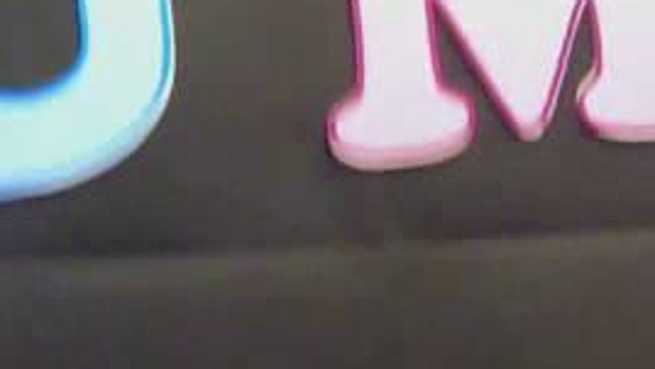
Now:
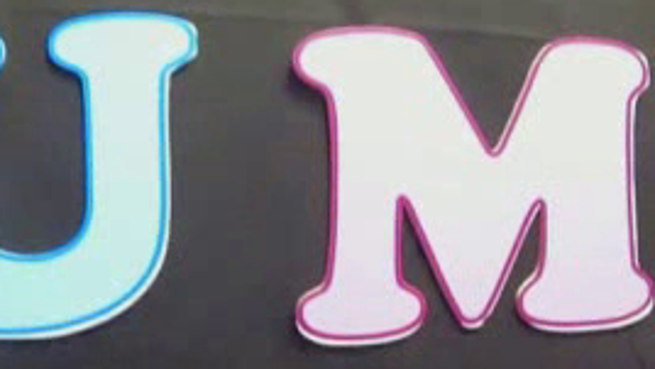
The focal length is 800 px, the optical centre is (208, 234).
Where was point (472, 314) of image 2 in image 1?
[528, 121]
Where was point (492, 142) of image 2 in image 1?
out of view
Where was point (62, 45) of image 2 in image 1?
out of view
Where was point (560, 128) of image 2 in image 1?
out of view
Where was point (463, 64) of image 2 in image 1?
out of view
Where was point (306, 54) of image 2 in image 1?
out of view
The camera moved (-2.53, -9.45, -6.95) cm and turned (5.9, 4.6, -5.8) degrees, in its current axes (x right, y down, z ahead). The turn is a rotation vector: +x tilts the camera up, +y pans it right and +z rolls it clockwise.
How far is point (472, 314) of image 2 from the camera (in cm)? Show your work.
Same point in image 1: (528, 121)
Lens distortion: too large to triangulate
Depth ~ 69.9 cm
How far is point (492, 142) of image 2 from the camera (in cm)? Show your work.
Same point in image 1: out of view, so can't triangulate
Depth ~ 70.1 cm
